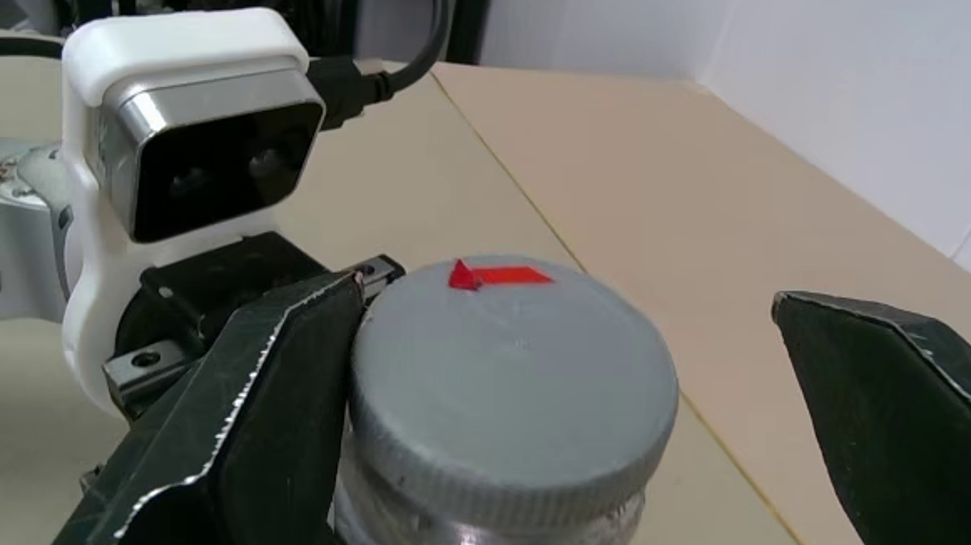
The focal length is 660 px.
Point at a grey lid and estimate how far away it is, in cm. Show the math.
Position in the image: (510, 371)
Endpoints: (355, 392), (677, 392)
Size in the image = 677 - 355 = 322 px
Physical size: about 4.4 cm
Depth = focal length * physical size / size in the image = 660 * 4.4 / 322 = 9.0 cm
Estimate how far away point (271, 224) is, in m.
0.180
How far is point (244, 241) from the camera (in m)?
0.173
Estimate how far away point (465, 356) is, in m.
0.087
